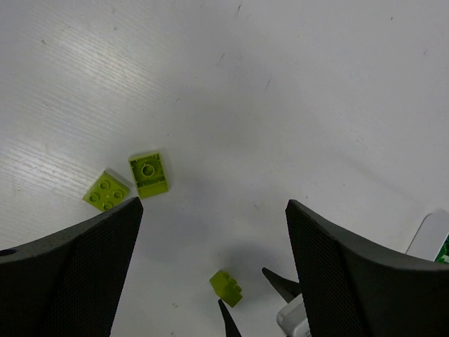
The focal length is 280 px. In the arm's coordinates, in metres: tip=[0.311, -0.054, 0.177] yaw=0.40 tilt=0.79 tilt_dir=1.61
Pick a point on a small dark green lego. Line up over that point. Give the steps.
Small dark green lego: pixel (147, 168)
Going straight down, the gripper lands at: (168, 163)
Gap right in the picture ≈ -0.024 m
Gap up in the picture ≈ -0.002 m
Picture right, in the arm's axes = (cos(yaw), sin(yaw)) = (cos(0.40), sin(0.40)) = (0.921, 0.389)
Picture up, in the arm's axes = (-sin(yaw), cos(yaw)) = (-0.389, 0.921)
Move = gap right × picture right + gap up × picture up = -0.024 × (0.921, 0.389) + (-0.002) × (-0.389, 0.921) = (-0.021, -0.011) m
Target = tip + move = (0.311, -0.054) + (-0.021, -0.011) = (0.290, -0.065) m
Length of the move = √((-0.021)² + (-0.011)²) = 0.024 m
Lined up before the move (within 0.02 m)? 0.024 ≥ 0.02, so no
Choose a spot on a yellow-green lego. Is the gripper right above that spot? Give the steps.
Yellow-green lego: pixel (225, 286)
Going straight down, the gripper lands at: (168, 163)
Gap right in the picture ≈ 0.061 m
Gap up in the picture ≈ -0.145 m
Picture right, in the arm's axes = (cos(yaw), sin(yaw)) = (cos(0.40), sin(0.40)) = (0.921, 0.389)
Picture up, in the arm's axes = (-sin(yaw), cos(yaw)) = (-0.389, 0.921)
Move = gap right × picture right + gap up × picture up = 0.061 × (0.921, 0.389) + (-0.145) × (-0.389, 0.921) = (0.113, -0.110) m
Target = tip + move = (0.311, -0.054) + (0.113, -0.110) = (0.424, -0.164) m
Length of the move = √(0.113² + (-0.110)²) = 0.158 m
Lined up (within 0.02 m)? 0.158 ≥ 0.02, so no
